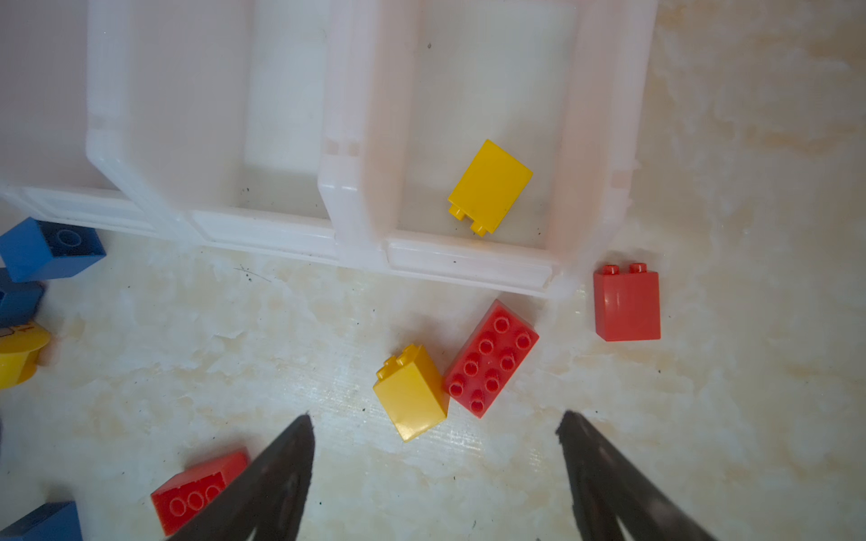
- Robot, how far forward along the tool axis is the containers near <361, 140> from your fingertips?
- roughly 7.7 cm
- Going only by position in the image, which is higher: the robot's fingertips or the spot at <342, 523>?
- the robot's fingertips
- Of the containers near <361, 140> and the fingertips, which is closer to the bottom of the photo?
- the fingertips
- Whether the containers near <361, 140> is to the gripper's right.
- no
